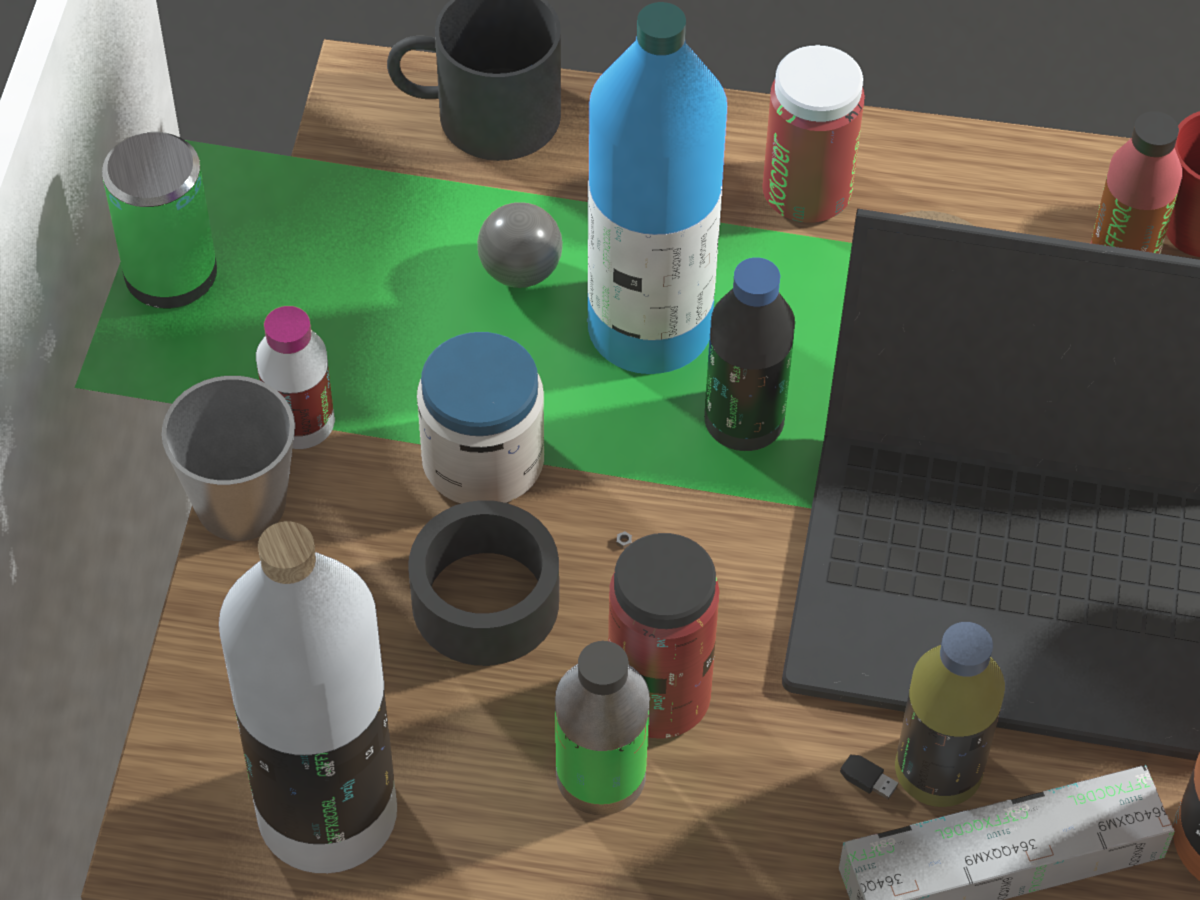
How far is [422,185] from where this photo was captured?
6.764 ft

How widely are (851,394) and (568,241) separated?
0.260m

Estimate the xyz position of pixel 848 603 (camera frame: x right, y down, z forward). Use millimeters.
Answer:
(163, 101, 1849)

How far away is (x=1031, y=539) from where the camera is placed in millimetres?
1877

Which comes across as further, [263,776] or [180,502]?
[180,502]

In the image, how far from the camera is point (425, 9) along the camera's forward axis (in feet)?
10.289

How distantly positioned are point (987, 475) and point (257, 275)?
0.537 metres

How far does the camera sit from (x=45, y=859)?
85.24 inches

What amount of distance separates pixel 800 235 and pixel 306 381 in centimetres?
39.5

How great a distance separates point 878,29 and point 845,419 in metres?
1.299

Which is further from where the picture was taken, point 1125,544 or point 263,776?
point 1125,544

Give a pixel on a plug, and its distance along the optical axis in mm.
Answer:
(867, 776), 1781 mm

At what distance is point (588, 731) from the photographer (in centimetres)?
169.1

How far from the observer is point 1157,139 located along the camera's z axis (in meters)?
1.908

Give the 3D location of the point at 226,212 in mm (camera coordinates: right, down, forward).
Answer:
(-271, -172, 2046)

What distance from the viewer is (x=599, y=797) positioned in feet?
5.755

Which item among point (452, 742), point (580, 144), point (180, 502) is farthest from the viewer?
point (180, 502)

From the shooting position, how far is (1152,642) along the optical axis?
183.5cm
